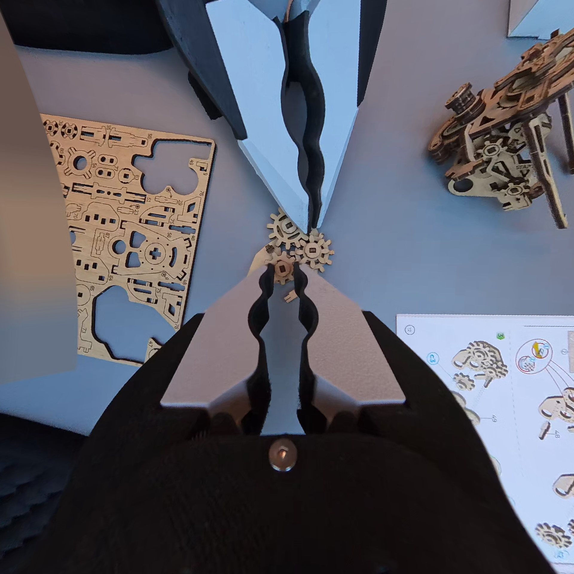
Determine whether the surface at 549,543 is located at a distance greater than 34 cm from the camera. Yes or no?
No.
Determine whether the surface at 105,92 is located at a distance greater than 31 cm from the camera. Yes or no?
No.
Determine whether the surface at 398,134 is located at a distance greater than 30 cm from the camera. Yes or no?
No.
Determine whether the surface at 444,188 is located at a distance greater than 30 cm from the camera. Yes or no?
No.
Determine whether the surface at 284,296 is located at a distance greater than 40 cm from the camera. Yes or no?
No.
